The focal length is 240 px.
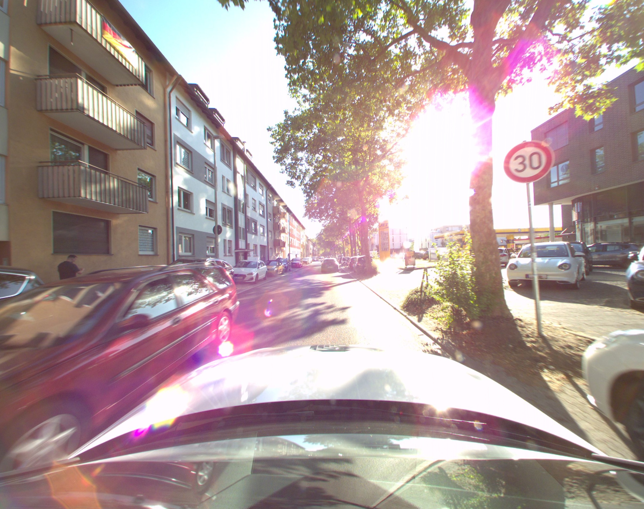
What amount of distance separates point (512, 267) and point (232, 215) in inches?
857

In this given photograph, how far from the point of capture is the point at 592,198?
1917 centimetres

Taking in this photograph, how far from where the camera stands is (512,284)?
8.87 metres

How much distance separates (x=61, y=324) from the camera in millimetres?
2278

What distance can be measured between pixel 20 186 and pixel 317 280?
482 inches

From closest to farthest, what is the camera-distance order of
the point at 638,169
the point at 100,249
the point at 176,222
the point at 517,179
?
the point at 517,179 → the point at 100,249 → the point at 176,222 → the point at 638,169

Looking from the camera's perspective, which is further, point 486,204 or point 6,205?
point 6,205

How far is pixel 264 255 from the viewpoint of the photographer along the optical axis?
35390 millimetres

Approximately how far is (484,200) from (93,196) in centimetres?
1144

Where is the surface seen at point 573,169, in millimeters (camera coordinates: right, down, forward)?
(3481, -1167, 3398)

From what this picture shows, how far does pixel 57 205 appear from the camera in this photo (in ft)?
27.0

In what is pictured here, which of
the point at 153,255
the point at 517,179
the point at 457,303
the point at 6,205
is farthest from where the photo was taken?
the point at 153,255

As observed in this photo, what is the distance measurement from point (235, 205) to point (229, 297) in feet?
69.5

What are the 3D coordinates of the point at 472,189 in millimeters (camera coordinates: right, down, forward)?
(2803, -1196, 4610)

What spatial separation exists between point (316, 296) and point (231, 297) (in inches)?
197

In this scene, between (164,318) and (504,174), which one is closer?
(164,318)

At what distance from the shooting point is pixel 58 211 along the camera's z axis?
27.1 ft

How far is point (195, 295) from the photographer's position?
13.1ft

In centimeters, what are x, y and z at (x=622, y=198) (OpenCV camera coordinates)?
(2119, -384, 1729)

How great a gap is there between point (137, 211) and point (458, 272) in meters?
11.9

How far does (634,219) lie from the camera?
16.8 metres

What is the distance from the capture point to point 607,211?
717 inches

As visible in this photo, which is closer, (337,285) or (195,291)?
(195,291)
